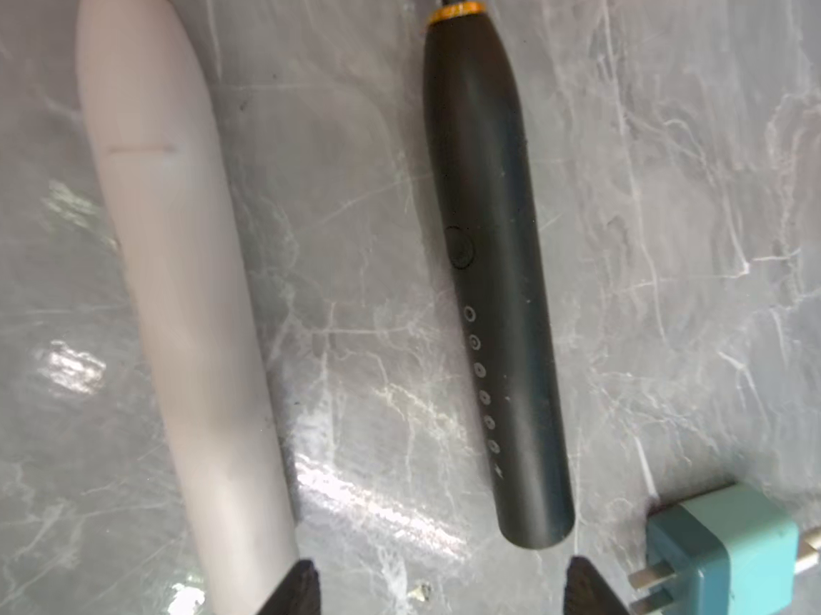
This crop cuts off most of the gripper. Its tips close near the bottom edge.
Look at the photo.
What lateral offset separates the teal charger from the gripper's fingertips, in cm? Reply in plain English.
Should be 9.5 centimeters right.
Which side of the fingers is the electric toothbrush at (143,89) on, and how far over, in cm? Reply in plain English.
My estimate is 5.7 centimeters left.
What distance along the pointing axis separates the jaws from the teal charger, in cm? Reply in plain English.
5.2 centimeters.
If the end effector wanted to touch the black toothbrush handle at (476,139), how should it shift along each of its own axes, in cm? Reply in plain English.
It's 0.7 centimeters right, 7.1 centimeters up and 5.2 centimeters forward.
